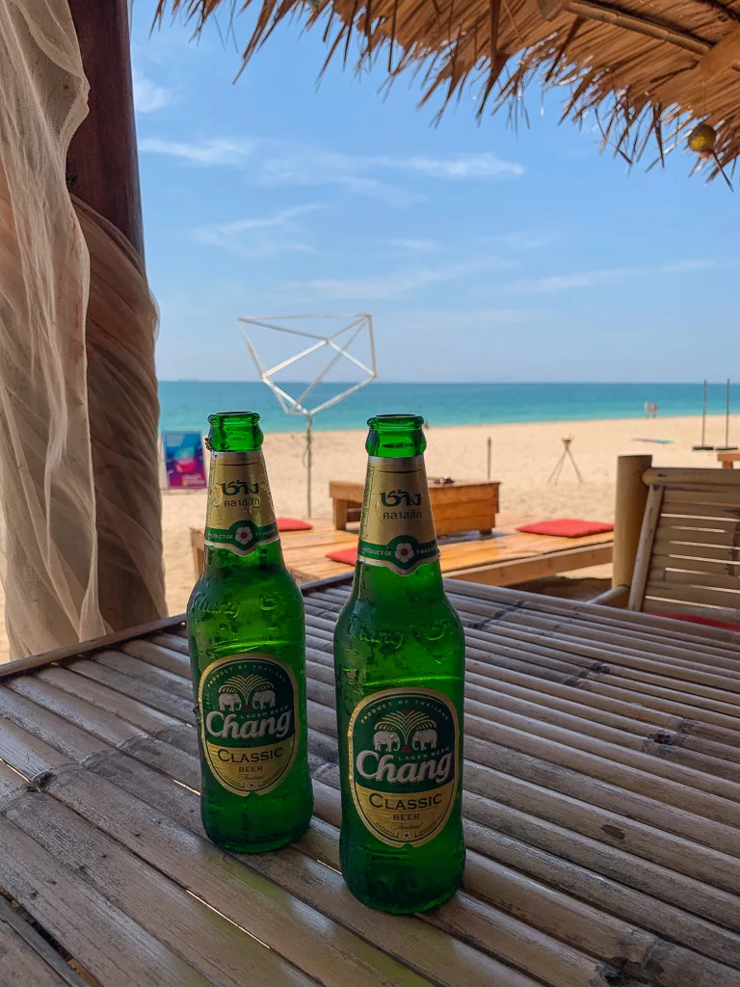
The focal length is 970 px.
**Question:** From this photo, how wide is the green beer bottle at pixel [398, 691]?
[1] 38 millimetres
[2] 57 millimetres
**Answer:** [2] 57 millimetres

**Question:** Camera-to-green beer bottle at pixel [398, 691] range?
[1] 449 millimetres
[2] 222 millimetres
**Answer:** [1] 449 millimetres

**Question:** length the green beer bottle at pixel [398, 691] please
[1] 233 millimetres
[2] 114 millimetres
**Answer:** [1] 233 millimetres

